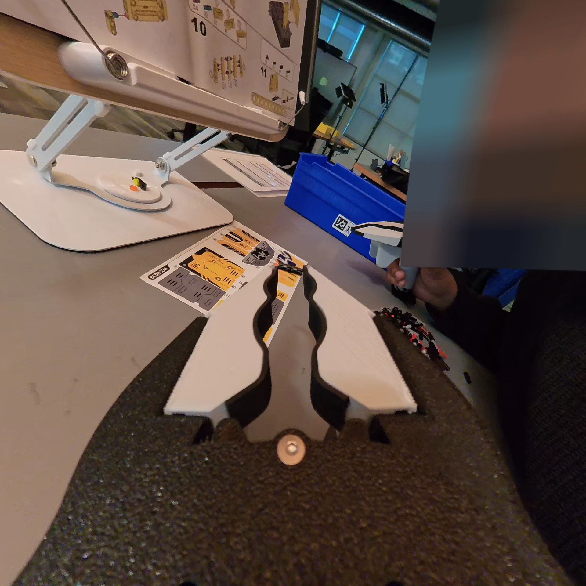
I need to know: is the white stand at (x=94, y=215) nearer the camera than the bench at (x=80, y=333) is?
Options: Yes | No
No
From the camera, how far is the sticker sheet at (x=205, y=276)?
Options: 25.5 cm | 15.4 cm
25.5 cm
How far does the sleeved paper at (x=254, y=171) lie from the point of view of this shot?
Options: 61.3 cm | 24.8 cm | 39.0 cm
61.3 cm
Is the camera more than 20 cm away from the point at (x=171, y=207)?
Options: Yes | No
Yes
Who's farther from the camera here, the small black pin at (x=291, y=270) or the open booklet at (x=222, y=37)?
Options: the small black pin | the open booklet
the small black pin
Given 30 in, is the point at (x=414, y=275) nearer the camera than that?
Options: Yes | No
Yes
